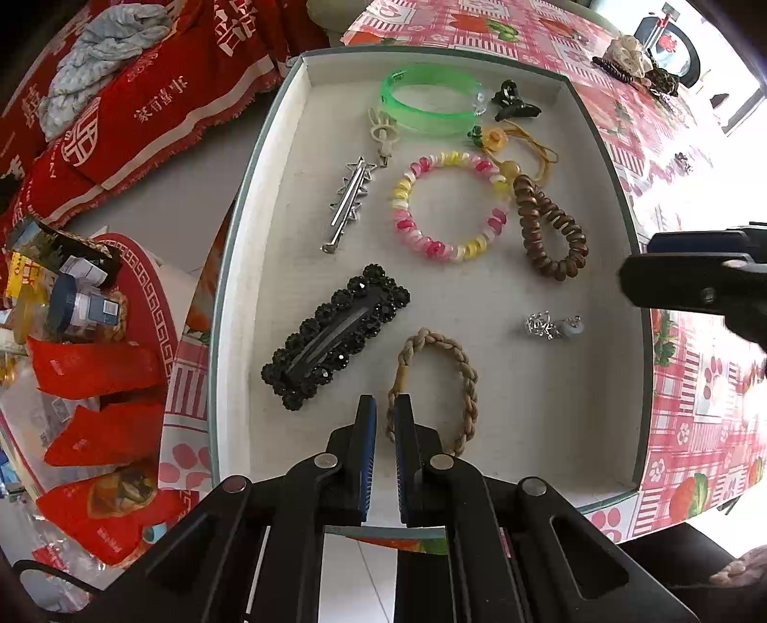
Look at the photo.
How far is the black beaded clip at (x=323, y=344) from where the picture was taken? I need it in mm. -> The camera is 135 millimeters from the black beaded clip at (x=323, y=344).
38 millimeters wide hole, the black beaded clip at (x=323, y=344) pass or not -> Yes.
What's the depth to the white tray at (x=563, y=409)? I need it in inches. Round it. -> Roughly 5 inches.
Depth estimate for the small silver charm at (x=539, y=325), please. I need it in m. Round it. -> It's roughly 0.14 meters from the lens.
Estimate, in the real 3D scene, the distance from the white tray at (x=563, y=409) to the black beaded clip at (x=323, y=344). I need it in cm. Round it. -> The distance is about 13 centimeters.
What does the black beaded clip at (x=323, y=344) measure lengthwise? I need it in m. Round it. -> around 0.08 meters
